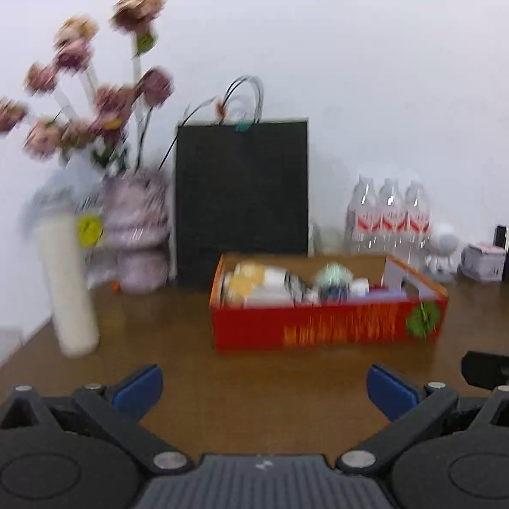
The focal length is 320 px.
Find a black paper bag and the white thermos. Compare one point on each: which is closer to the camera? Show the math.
Black paper bag: pixel (242, 193), depth: about 57.5 cm
White thermos: pixel (67, 287), depth: about 36.7 cm
Compare the depths: 36.7 < 57.5
Answer: white thermos
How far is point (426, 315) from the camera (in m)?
0.406
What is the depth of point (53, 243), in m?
0.339
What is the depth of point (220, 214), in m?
0.585
